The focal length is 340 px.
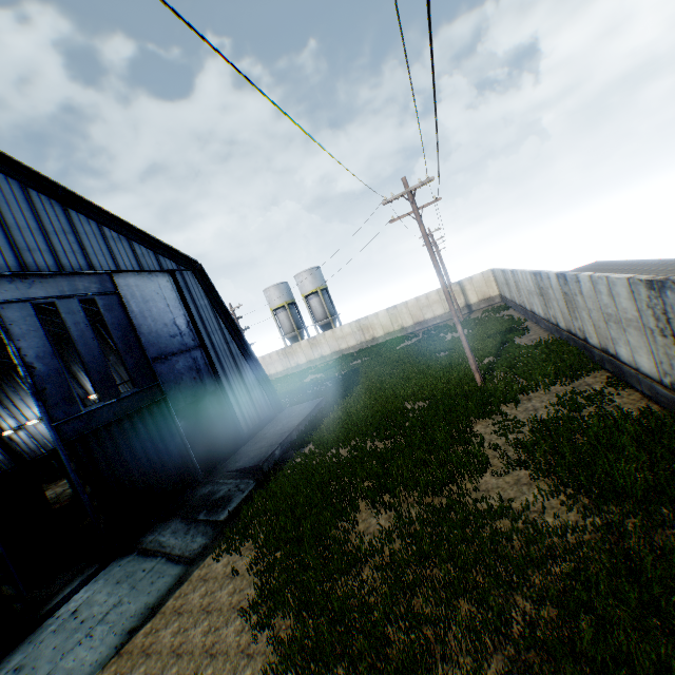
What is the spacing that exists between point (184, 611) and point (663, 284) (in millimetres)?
13713

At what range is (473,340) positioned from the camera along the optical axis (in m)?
23.2

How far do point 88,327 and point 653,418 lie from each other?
18.6 m

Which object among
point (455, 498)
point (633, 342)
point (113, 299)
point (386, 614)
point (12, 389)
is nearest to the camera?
point (386, 614)

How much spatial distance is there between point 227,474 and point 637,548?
1457 cm

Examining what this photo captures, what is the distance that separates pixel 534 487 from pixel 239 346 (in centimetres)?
1809

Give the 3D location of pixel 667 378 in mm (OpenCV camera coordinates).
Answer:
(8110, 999, 8305)

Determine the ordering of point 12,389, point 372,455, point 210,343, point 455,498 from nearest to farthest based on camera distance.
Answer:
point 455,498, point 372,455, point 210,343, point 12,389

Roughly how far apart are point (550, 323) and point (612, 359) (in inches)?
291

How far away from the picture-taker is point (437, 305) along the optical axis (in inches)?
1495

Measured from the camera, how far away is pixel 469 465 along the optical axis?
9.49 meters

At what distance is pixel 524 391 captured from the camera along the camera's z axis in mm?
13211

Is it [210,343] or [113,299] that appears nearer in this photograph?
[113,299]

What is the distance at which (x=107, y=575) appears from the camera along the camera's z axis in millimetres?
10758

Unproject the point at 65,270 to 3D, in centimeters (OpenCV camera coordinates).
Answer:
(-1101, -272, 1369)

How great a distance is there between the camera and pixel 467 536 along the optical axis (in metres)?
7.31

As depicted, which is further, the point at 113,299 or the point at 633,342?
the point at 113,299

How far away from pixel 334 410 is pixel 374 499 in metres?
10.5

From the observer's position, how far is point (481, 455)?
9797mm

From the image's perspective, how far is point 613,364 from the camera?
37.1 ft

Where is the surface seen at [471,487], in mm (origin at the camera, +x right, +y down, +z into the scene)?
(3617, 4043, 9078)

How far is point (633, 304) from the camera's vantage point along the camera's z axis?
8.62 meters

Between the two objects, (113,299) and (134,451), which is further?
(113,299)
